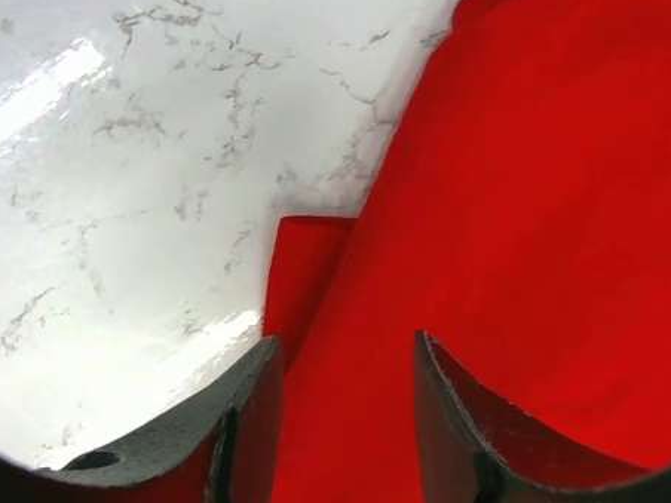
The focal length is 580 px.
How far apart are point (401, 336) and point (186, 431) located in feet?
0.455

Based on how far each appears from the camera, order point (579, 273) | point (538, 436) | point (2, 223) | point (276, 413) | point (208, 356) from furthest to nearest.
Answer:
1. point (579, 273)
2. point (208, 356)
3. point (2, 223)
4. point (276, 413)
5. point (538, 436)

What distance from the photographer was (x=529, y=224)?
224 millimetres

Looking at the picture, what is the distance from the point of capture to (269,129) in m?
0.187

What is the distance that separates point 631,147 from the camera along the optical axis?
231mm

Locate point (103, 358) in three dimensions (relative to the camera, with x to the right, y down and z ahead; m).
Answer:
(-0.074, 0.034, 0.186)

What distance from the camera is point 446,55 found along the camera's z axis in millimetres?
198

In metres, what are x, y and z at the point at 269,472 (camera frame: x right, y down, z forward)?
(-0.014, 0.046, 0.119)

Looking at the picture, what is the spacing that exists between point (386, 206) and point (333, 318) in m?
0.043

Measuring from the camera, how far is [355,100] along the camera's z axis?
0.637 ft

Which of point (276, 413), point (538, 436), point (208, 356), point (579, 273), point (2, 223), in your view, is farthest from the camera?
point (579, 273)

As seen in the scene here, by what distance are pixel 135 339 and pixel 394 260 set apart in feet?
0.299

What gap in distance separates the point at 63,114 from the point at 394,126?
0.103 metres

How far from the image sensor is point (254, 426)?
0.333 feet

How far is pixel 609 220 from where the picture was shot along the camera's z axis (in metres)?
0.235

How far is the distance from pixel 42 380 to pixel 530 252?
0.179 meters

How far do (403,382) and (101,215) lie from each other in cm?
12.2

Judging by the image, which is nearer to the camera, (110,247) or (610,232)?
(110,247)

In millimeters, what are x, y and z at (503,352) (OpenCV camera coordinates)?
(69, 41, 233)

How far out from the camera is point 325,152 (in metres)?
0.195

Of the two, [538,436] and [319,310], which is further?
[319,310]

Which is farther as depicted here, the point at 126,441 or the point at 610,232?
the point at 610,232

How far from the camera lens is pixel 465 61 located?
0.200 metres
